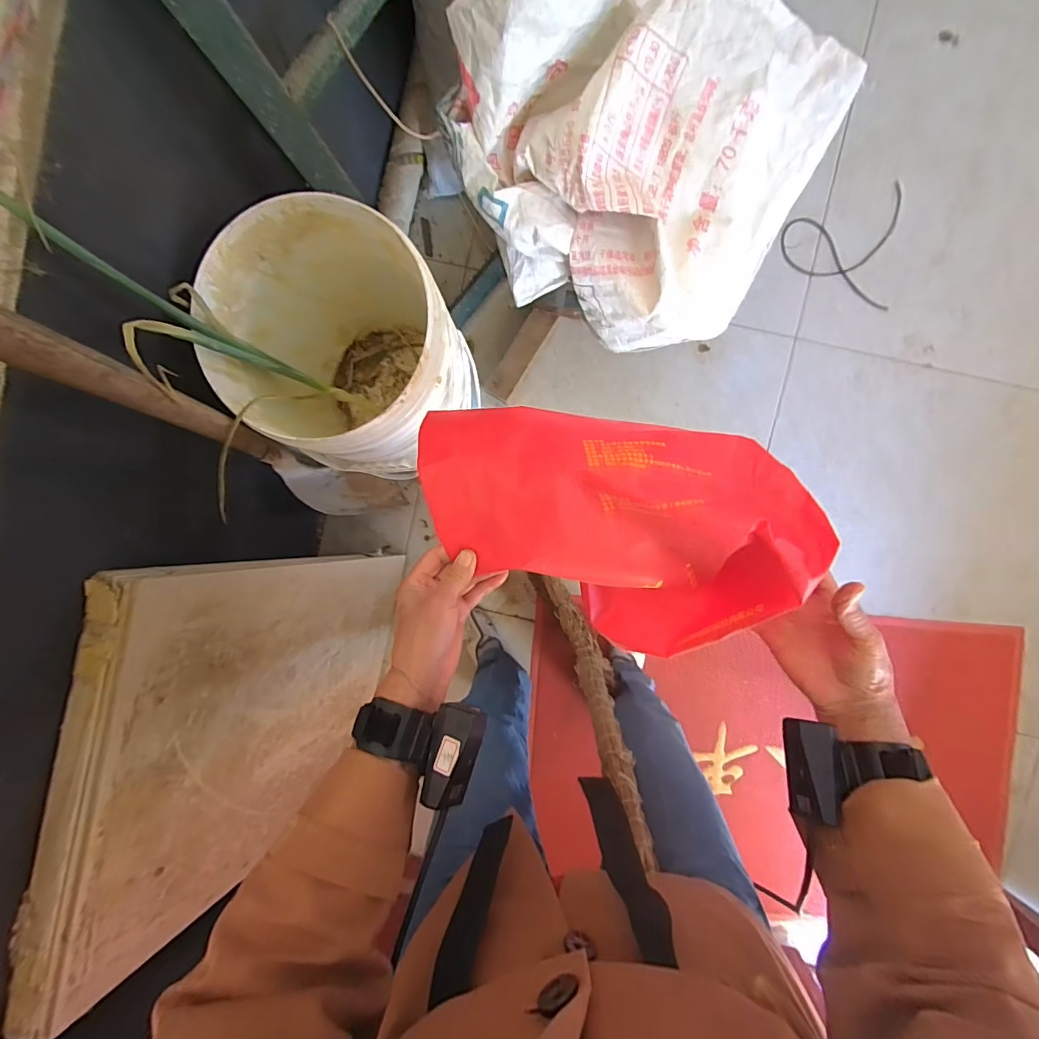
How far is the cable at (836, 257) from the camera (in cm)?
109.2
